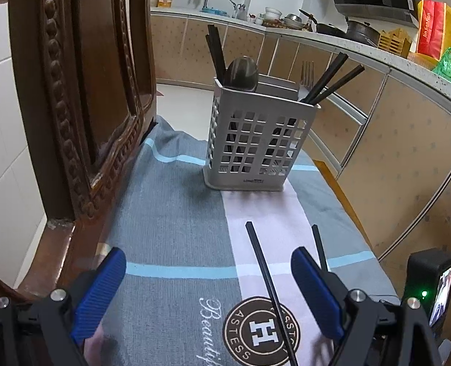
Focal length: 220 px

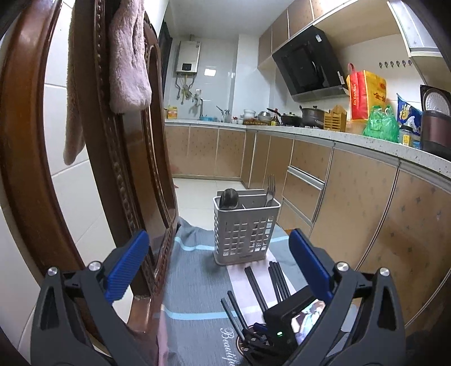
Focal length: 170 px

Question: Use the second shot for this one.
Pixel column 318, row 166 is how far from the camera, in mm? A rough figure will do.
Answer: 852 mm.

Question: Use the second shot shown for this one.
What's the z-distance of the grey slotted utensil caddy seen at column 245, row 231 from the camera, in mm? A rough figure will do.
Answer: 365 mm.

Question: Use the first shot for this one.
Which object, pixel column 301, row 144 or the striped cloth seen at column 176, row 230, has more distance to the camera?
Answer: Pixel column 301, row 144.

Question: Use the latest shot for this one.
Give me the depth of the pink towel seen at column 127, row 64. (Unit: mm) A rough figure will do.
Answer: 144 mm.

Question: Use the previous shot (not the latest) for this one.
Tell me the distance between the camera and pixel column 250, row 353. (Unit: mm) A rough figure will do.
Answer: 164 mm.

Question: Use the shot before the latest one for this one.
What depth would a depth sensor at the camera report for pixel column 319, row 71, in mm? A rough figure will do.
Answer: 1010 mm.

